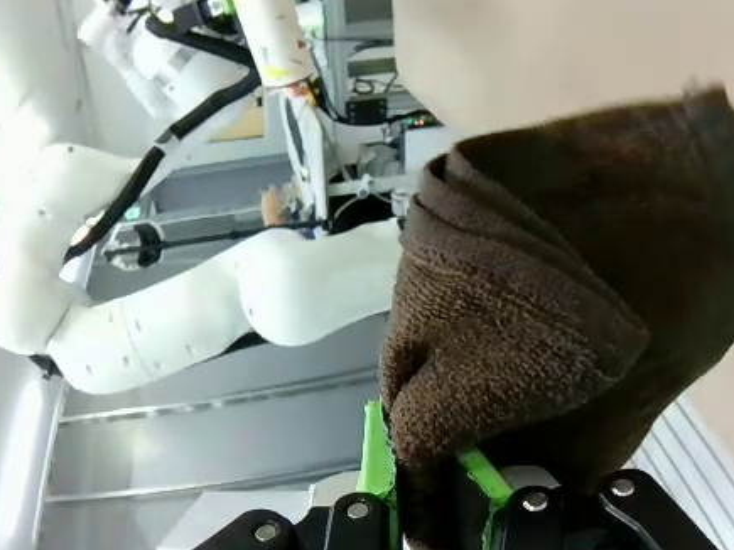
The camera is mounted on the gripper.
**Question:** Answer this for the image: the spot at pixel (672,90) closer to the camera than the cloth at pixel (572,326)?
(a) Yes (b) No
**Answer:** b

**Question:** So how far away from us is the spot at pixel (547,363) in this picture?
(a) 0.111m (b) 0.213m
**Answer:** a

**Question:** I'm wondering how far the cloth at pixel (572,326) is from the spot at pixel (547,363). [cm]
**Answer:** 0.8cm.

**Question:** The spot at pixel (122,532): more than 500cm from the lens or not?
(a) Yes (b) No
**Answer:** b

